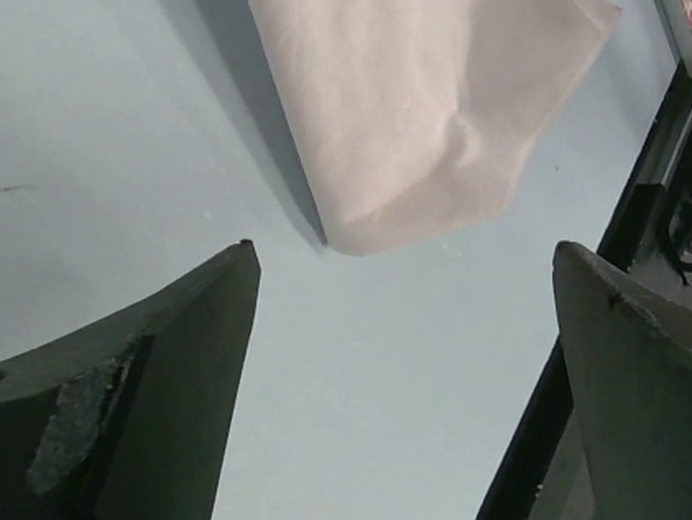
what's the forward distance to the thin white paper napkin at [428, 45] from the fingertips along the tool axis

about 9.5 centimetres

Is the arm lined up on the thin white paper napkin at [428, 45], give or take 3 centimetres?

yes

